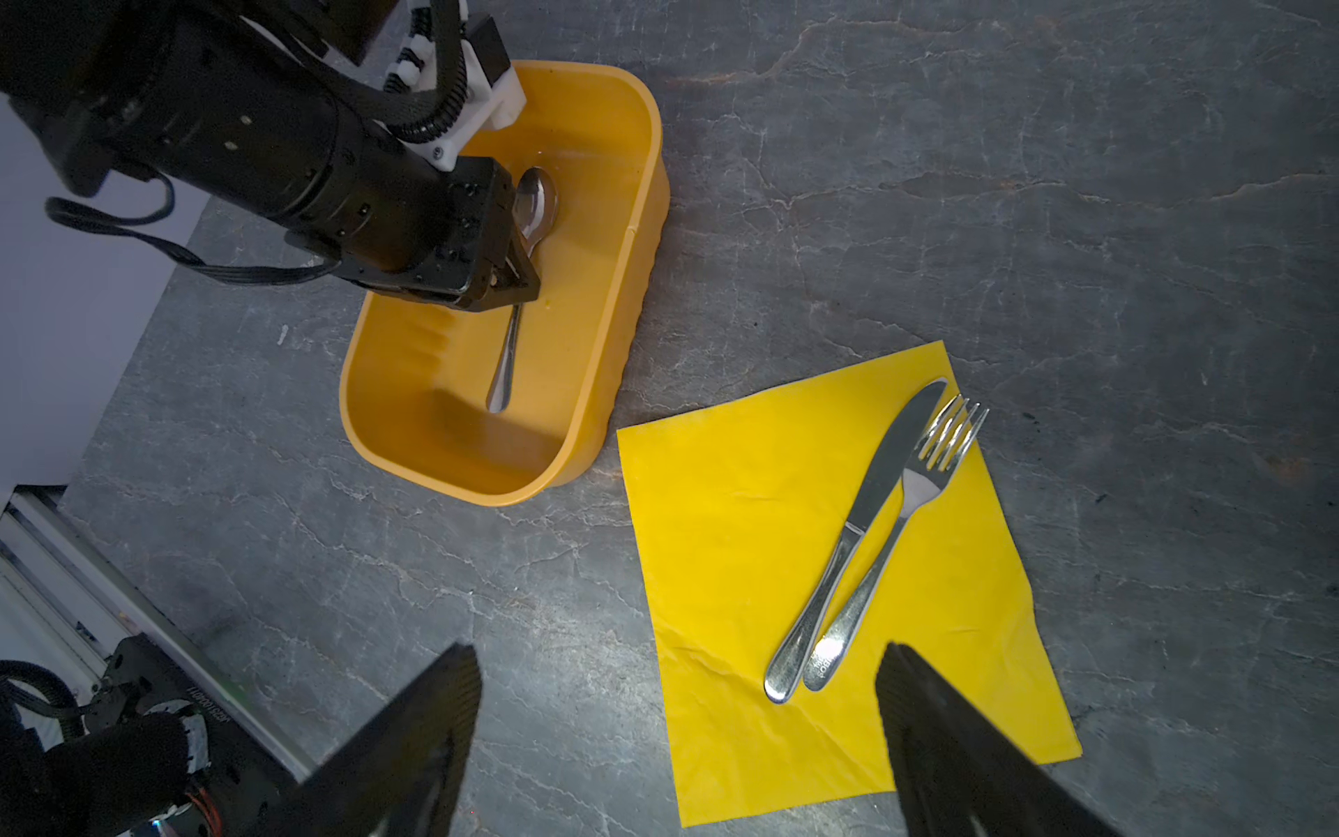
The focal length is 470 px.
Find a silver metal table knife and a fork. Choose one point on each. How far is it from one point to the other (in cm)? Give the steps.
Silver metal table knife: at (904, 431), depth ≈ 26.3 cm
Fork: at (946, 440), depth ≈ 25.7 cm
Gap across the image ≈ 2.0 cm
Depth gap = 26.3 - 25.7 = 0.6 cm
Straight-line distance = √(gap across the image² + depth gap²) = √(2.0² + 0.6²) = 2.1 cm
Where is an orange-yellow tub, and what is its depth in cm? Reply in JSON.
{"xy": [420, 358], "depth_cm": 33.2}
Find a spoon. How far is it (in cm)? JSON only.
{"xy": [537, 190], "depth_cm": 33.3}
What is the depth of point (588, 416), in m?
0.252
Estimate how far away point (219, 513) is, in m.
0.380
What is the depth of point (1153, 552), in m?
0.228
